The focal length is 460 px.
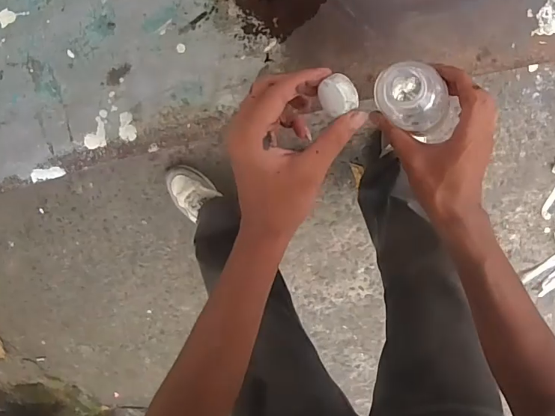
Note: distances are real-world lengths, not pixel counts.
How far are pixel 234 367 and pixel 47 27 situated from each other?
436mm

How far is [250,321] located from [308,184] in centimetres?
12.3

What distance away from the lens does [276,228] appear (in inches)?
13.37

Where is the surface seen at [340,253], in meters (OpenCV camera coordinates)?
(0.169, 0.126, 1.251)

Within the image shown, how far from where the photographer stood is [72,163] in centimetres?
56.4

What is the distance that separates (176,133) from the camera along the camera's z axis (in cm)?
54.3

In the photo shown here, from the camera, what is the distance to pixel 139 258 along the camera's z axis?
4.173ft

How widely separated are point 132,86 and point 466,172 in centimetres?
38.3

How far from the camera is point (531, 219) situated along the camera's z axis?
4.041ft

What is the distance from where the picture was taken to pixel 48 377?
1528 mm

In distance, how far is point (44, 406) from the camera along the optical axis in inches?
60.08

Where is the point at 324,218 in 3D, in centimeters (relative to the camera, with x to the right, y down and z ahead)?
(12.3, 2.9, 119.9)

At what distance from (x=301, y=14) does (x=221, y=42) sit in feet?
0.311

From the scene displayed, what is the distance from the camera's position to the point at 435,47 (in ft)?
1.621

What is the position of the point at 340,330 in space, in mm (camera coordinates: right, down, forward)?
(185, 377, 1372)

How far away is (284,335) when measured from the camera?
710mm
